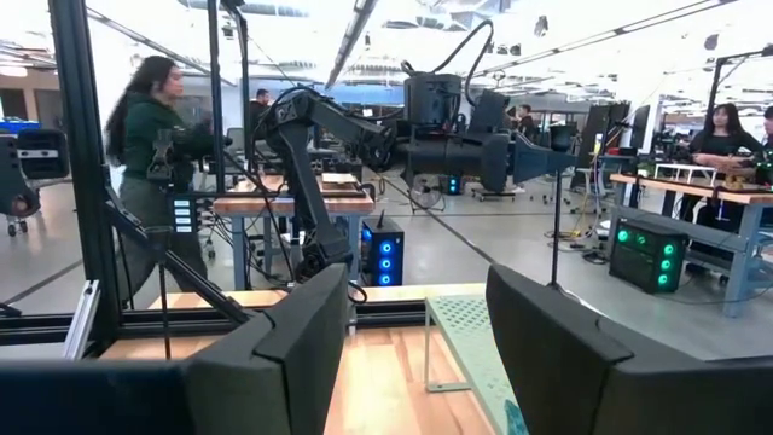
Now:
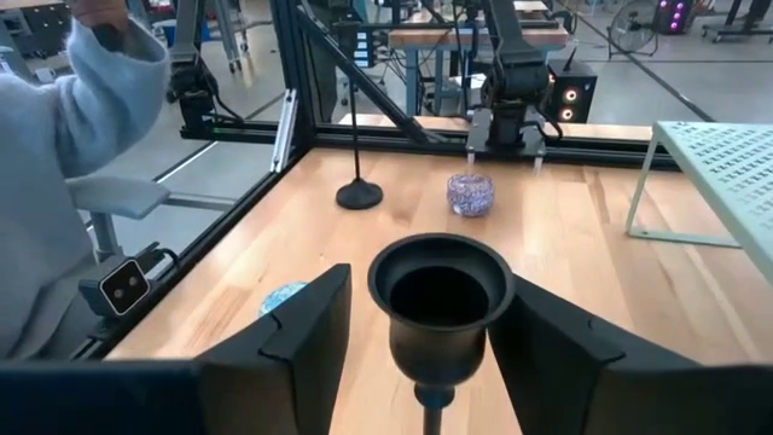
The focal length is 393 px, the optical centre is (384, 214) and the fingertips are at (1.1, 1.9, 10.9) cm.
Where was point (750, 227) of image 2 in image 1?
[475, 378]
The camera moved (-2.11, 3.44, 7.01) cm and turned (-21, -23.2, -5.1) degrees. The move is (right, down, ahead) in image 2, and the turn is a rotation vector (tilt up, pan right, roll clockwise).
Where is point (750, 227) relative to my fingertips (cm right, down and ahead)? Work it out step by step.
Match in image 1: (475, 378)
Lens distortion: small
Corrected for the turn = (475, 378) rotated by (21, 23.2, 5.1) degrees = (643, 254)
Shift in x = 643 − 750 = -107 px
Pixels from centre = 643 − 384 = 259 px
Depth = (focal length × move right − pixels from centre × move ahead) / shift = (393 × (-2.11) − 259 × 7.01) / (-107) = (-829.23 − 1815.59) / (-107) = -2644.82 / (-107) = 24.7 cm
Right of the camera ≈ 23.3 cm
Down from the camera ≈ 0.8 cm
Offset = (right, down, depth) − fingertips = (23.3, 0.8, 24.7) − (1.1, 1.9, 10.9) = (22.2, -1.1, 13.8) cm
Between the fingers? no
